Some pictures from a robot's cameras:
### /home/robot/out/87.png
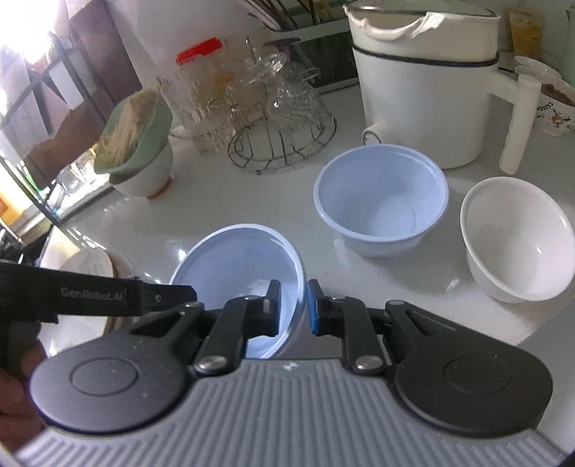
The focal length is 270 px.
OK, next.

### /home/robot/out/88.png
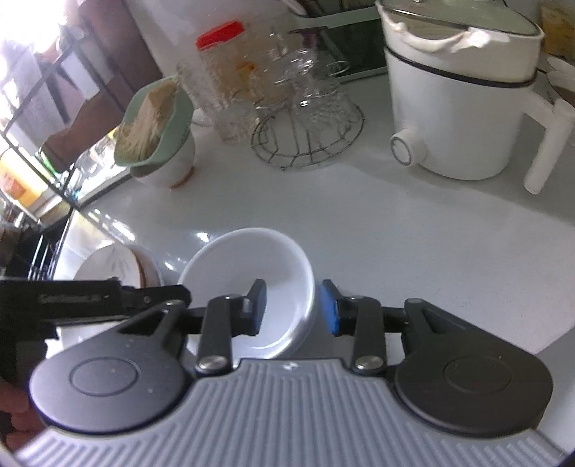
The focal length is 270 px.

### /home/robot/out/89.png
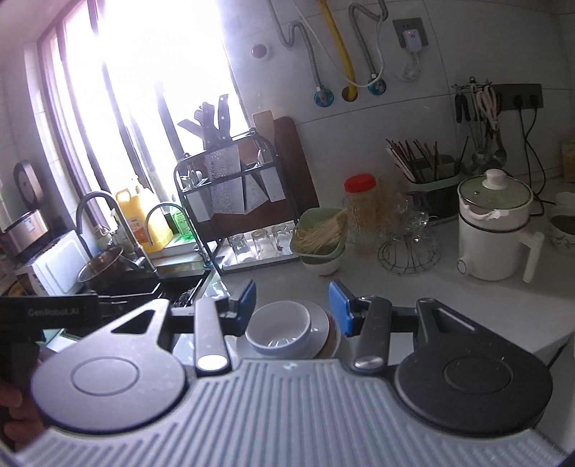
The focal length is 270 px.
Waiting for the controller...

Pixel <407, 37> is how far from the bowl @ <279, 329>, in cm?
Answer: 79.3 cm
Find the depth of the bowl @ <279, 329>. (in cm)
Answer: 50.2 cm
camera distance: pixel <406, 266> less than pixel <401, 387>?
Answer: nope
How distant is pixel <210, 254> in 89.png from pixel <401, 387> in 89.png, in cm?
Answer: 77.8 cm
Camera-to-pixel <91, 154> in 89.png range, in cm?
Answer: 100.2 cm
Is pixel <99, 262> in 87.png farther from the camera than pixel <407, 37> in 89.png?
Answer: nope
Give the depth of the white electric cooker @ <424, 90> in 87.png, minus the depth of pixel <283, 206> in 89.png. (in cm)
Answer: -51.7 cm
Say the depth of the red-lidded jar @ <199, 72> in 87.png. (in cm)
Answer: 37.1 cm
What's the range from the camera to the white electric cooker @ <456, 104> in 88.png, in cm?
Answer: 18.2 cm
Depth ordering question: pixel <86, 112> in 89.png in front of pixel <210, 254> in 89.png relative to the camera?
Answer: nope
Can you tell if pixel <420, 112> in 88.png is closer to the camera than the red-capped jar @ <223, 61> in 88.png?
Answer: yep
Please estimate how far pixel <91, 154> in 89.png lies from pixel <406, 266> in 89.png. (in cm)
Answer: 139.6 cm
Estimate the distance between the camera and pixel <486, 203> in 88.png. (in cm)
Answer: 23.3 cm
